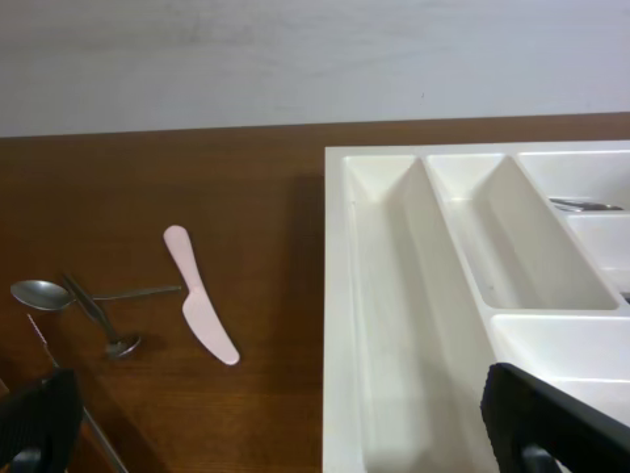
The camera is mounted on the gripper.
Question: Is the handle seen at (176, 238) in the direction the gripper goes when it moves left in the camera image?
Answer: yes

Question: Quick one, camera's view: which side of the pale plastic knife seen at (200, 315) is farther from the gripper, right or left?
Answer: left

